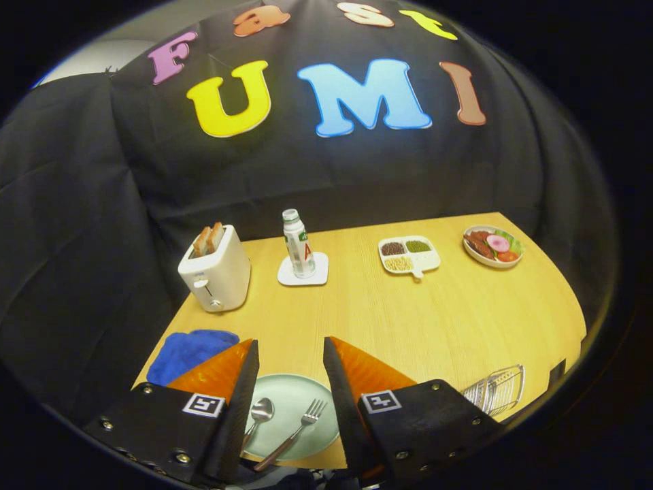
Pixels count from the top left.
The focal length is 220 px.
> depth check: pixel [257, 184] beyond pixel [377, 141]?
yes
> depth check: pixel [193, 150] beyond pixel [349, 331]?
yes
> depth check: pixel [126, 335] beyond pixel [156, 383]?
yes
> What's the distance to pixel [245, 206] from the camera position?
746 mm
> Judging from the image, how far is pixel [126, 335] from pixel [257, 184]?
877 mm
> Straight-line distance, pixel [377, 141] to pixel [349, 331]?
599 mm
